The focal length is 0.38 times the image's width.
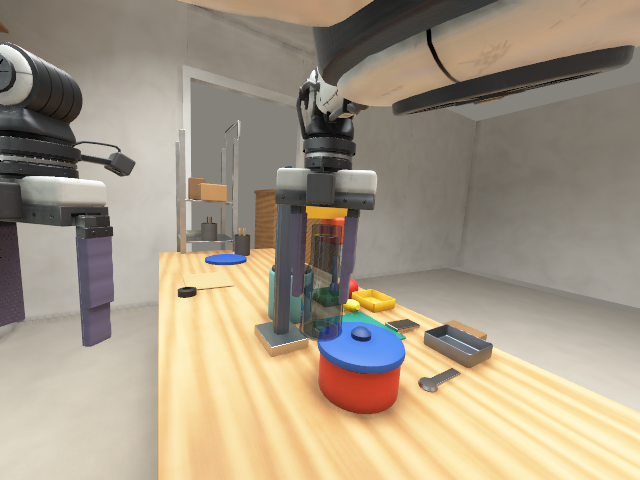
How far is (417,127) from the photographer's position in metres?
4.464

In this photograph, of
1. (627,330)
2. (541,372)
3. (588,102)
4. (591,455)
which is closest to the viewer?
(591,455)

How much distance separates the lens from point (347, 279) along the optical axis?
349mm

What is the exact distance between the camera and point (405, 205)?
15.010 ft

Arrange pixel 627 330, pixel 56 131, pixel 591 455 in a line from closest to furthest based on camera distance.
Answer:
pixel 56 131 → pixel 591 455 → pixel 627 330

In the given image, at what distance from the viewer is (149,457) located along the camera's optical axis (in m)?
1.144

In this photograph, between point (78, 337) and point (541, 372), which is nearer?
point (541, 372)

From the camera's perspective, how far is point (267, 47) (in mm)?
3005

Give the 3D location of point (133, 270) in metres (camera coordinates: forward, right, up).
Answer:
(2.628, -1.886, -0.308)

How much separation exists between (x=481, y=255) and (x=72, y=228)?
6.278 meters

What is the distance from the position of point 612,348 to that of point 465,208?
3.616 metres

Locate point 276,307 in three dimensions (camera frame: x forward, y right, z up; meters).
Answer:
(0.724, -0.121, -0.188)

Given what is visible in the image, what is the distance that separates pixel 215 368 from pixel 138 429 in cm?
112.3

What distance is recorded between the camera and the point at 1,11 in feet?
6.459

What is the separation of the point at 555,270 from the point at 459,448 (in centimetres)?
533.5

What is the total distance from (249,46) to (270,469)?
3621 mm

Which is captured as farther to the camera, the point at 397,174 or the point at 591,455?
the point at 397,174

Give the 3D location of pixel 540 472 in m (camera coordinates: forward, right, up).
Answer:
(0.404, 0.343, -0.361)

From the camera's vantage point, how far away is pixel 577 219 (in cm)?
406.9

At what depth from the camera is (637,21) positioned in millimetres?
37

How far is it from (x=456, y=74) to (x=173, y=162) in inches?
123.69

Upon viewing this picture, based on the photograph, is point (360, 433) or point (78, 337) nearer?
point (360, 433)

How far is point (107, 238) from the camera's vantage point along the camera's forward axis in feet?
0.921
